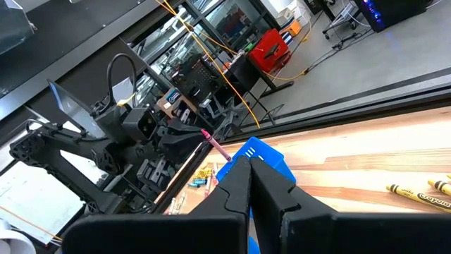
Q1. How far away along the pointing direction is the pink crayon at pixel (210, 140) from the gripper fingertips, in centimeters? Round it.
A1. 27 centimeters.

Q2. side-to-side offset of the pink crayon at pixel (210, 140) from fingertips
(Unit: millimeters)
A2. Left 45 millimeters.

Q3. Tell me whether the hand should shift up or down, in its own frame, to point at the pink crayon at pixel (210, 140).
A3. Down.

